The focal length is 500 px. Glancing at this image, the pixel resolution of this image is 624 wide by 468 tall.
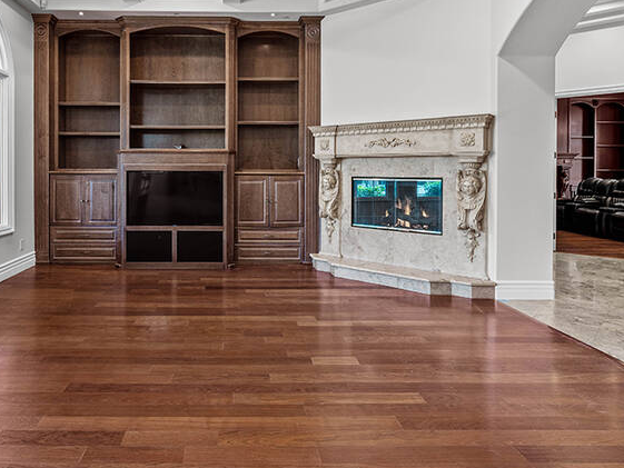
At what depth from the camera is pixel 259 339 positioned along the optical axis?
3353 mm

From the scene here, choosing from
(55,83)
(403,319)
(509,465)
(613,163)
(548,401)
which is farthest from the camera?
(613,163)

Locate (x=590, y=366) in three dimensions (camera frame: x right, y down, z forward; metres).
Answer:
(1.48, 0.69, 3.23)

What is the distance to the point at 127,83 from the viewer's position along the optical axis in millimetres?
5237

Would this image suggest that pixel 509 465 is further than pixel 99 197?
No

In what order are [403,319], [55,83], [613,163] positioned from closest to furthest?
[403,319] → [55,83] → [613,163]

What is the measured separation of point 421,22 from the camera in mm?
4896

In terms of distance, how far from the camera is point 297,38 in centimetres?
579

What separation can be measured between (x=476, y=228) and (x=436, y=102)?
1.23 metres

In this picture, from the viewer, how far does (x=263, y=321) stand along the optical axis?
3731 mm

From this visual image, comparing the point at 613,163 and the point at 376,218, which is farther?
the point at 613,163

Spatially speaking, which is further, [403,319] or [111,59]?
[111,59]

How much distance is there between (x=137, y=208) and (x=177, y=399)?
3346 millimetres

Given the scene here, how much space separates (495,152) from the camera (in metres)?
4.63

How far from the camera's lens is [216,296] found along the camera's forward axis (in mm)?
4398

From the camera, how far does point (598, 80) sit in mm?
7116

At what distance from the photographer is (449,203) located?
4.97 metres

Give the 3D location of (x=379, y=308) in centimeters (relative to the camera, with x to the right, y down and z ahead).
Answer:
(48, 56, 427)

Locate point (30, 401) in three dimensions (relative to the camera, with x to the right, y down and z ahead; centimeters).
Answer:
(-136, 79, 229)

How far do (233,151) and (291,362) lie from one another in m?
3.10

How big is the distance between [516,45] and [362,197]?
203 cm

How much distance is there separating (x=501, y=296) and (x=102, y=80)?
4.77 metres

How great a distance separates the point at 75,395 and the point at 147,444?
60cm
